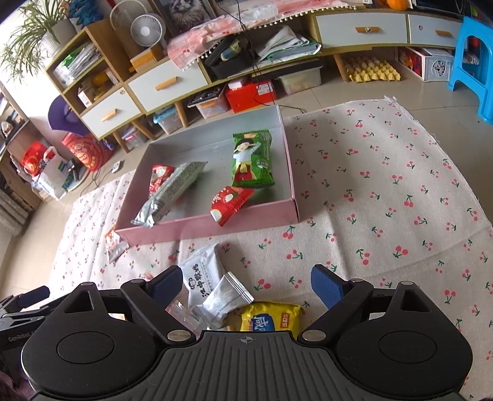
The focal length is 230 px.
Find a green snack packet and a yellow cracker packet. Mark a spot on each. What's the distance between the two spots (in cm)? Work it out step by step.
Green snack packet: at (252, 167), depth ≈ 27.1 cm
Yellow cracker packet: at (259, 316), depth ≈ 19.5 cm
Gap in the image plane ≈ 14.8 cm
Depth gap = 27.1 - 19.5 = 7.6 cm
Straight-line distance = sqrt(gap in the image plane^2 + depth gap^2) = sqrt(14.8^2 + 7.6^2) = 16.6 cm
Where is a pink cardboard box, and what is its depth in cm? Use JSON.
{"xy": [208, 142], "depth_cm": 39.7}
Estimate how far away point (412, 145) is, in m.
0.251
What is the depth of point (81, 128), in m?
1.080
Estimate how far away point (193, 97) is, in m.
1.045
